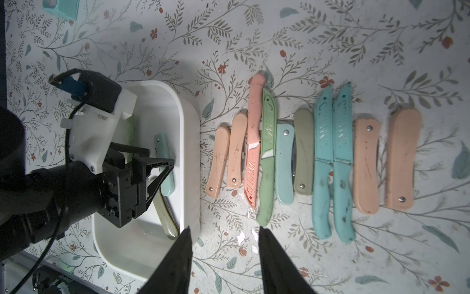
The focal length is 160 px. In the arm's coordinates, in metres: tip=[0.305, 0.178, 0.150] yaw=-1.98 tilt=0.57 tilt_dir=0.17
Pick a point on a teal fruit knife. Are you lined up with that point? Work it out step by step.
Teal fruit knife: at (284, 136)
Going straight down, the gripper lands at: (261, 186)
Error right in the picture ≈ 0.028 m
Error up in the picture ≈ 0.062 m
Picture right, in the arm's axes = (cos(yaw), sin(yaw)) = (cos(-1.98), sin(-1.98)) = (-0.398, -0.917)
Picture up, in the arm's axes = (-sin(yaw), cos(yaw)) = (0.917, -0.398)
Move = error right * picture right + error up * picture up = 0.028 * (-0.398, -0.917) + 0.062 * (0.917, -0.398) = (0.046, -0.050) m
New position = tip + move = (0.305, 0.178) + (0.046, -0.050) = (0.351, 0.128) m
Length of the move = sqrt(0.046^2 + (-0.050)^2) = 0.068 m
Lined up (within 0.02 m)? 0.068 >= 0.02, so no
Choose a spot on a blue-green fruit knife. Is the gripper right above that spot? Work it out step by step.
Blue-green fruit knife: at (341, 103)
Going straight down, the gripper lands at: (261, 186)
Error right in the picture ≈ 0.091 m
Error up in the picture ≈ 0.097 m
Picture right, in the arm's axes = (cos(yaw), sin(yaw)) = (cos(-1.98), sin(-1.98)) = (-0.398, -0.917)
Picture up, in the arm's axes = (-sin(yaw), cos(yaw)) = (0.917, -0.398)
Move = error right * picture right + error up * picture up = 0.091 * (-0.398, -0.917) + 0.097 * (0.917, -0.398) = (0.053, -0.122) m
New position = tip + move = (0.305, 0.178) + (0.053, -0.122) = (0.358, 0.056) m
Length of the move = sqrt(0.053^2 + (-0.122)^2) = 0.133 m
Lined up (within 0.02 m)? 0.133 >= 0.02, so no
